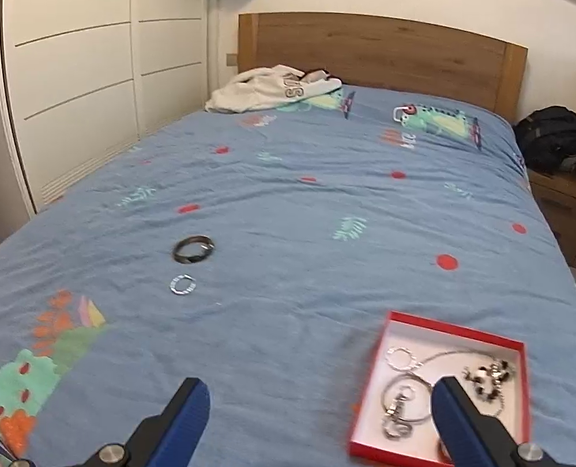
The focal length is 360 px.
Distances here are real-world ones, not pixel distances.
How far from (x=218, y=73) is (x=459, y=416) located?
2368 mm

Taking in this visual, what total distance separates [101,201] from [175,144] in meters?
0.399

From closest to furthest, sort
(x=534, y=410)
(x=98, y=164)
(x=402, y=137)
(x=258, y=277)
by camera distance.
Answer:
1. (x=534, y=410)
2. (x=258, y=277)
3. (x=402, y=137)
4. (x=98, y=164)

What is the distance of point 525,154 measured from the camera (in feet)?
4.467

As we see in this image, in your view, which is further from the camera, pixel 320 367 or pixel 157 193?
pixel 157 193

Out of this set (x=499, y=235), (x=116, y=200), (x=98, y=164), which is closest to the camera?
(x=499, y=235)

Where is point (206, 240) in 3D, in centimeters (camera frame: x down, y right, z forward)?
(1.1, -15.5, 66.4)

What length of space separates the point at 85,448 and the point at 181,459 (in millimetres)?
379

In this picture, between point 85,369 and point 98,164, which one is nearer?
point 85,369

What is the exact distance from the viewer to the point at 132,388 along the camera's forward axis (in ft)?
1.316

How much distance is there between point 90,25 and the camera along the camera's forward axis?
1.142m

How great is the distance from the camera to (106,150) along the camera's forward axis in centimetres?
148.5

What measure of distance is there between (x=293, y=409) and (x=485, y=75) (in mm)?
1799

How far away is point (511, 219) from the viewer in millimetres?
787

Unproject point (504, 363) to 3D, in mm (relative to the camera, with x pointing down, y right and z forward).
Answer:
(171, 298, 397)

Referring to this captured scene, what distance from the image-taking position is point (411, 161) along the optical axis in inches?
40.99

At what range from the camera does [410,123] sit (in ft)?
4.405

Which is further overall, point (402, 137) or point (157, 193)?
point (402, 137)

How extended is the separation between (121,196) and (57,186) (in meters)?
0.669

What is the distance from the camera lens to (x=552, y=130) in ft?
4.232

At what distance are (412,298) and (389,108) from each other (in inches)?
44.04

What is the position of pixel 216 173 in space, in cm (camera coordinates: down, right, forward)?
(-16.3, -19.2, 93.2)

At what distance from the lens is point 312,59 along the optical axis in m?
1.791
